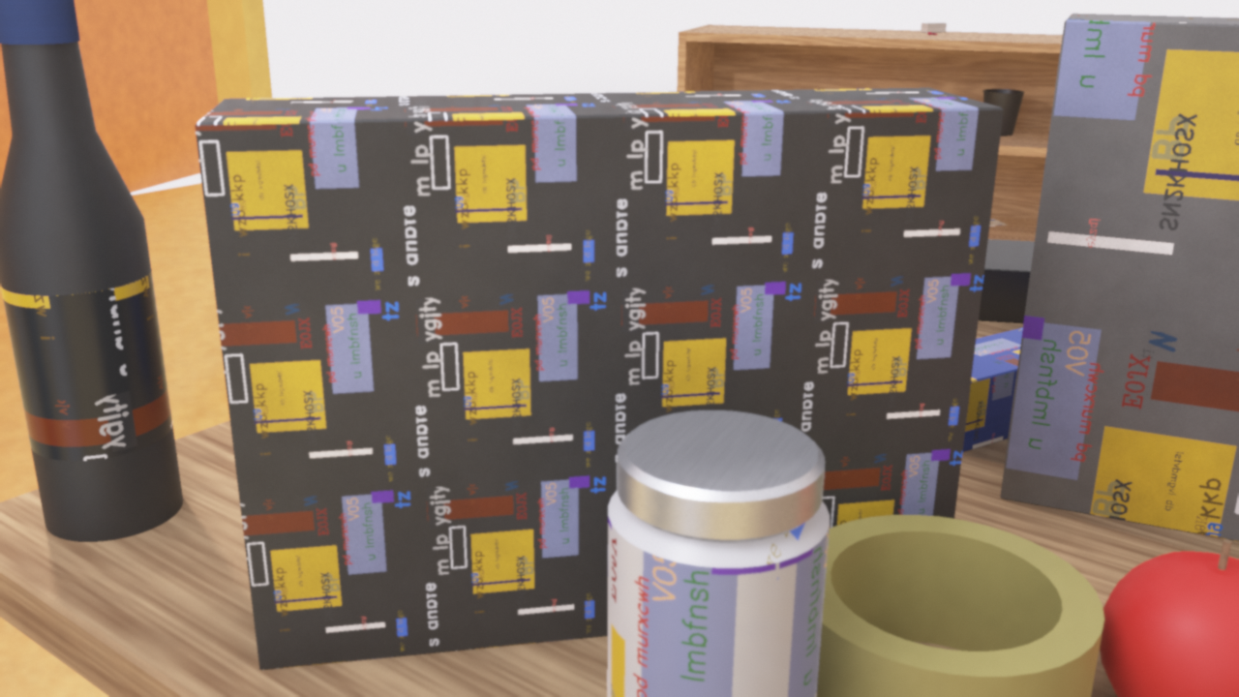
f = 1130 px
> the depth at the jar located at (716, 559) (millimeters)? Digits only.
297
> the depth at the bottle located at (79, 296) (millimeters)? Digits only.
468
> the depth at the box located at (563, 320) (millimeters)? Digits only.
390
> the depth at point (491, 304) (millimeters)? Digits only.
384
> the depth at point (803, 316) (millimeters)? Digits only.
406
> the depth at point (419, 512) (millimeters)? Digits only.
405
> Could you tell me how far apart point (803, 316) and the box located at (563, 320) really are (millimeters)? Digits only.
87
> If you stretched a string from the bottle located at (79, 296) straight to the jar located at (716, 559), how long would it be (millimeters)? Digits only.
312
